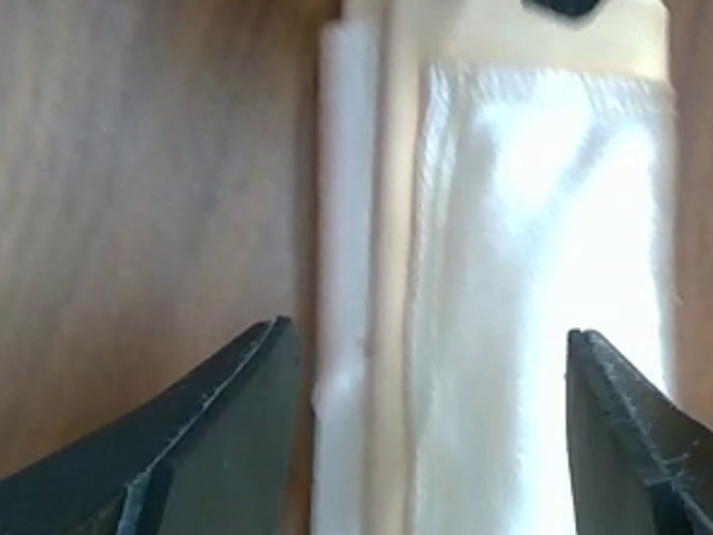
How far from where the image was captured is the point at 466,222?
18.4 cm

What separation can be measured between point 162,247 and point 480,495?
0.266ft

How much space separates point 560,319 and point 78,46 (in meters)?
0.111

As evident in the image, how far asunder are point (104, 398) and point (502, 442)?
0.079 m

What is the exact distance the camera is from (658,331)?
0.203m

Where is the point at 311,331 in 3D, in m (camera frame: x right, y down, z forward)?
(-0.009, 0.013, 0.201)

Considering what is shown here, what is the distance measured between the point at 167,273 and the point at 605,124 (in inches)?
3.73

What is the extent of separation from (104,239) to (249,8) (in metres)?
0.056

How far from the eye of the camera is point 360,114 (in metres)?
0.190

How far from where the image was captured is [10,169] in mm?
187

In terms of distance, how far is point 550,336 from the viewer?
19.3cm

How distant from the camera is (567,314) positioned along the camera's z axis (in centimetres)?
19.3

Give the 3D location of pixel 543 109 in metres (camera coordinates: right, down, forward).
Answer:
(0.038, -0.032, 0.186)

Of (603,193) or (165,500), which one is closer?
(165,500)

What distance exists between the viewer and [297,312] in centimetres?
20.1

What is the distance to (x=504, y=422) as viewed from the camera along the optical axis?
7.61 inches

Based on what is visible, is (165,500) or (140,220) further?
(140,220)

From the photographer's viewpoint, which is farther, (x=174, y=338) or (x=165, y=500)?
(x=174, y=338)

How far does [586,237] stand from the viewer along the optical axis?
19.2 centimetres

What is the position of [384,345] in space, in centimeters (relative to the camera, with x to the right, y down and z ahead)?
(0.6, 1.5, 18.4)

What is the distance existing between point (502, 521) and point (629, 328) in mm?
48
